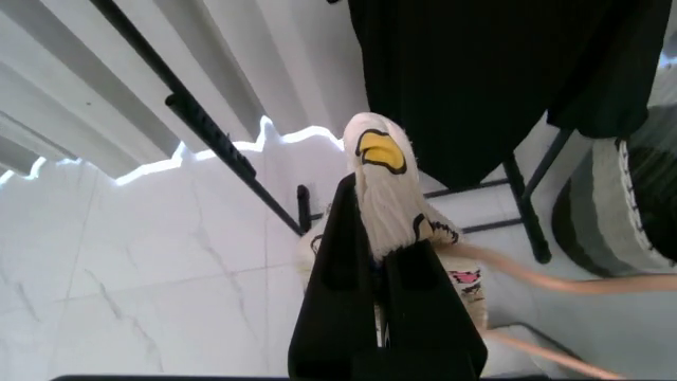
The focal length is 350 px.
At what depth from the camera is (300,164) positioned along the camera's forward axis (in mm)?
1299

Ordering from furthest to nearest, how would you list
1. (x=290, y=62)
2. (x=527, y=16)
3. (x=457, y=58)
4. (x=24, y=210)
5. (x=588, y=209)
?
(x=24, y=210) → (x=290, y=62) → (x=588, y=209) → (x=457, y=58) → (x=527, y=16)

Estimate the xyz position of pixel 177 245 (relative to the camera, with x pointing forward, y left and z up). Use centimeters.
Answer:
(125.0, 58.4, -18.7)

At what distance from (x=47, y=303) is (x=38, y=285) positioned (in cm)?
9.5

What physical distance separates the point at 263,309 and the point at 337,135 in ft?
2.218

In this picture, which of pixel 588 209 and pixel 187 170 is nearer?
pixel 588 209

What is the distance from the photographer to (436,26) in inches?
18.28

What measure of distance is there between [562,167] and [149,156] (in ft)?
4.943

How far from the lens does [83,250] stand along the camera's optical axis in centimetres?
130.5

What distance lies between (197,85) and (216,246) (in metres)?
0.552

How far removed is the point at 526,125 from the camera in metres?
0.476

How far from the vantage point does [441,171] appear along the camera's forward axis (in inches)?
30.47

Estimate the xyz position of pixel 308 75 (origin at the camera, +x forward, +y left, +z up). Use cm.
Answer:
(112.1, 9.3, 38.7)

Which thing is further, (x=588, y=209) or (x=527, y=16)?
(x=588, y=209)

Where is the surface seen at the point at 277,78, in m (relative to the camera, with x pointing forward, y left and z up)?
(1.137, 0.196, 0.383)

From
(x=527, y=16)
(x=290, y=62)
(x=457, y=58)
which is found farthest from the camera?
(x=290, y=62)

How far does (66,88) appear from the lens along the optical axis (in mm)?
1038

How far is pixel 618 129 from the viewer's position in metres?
0.407

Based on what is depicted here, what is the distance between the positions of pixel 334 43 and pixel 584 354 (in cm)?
109.0

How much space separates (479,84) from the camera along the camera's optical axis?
1.576 ft

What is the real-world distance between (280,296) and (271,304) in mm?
38

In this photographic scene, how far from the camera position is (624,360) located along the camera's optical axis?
868mm

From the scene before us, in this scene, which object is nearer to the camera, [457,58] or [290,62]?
[457,58]
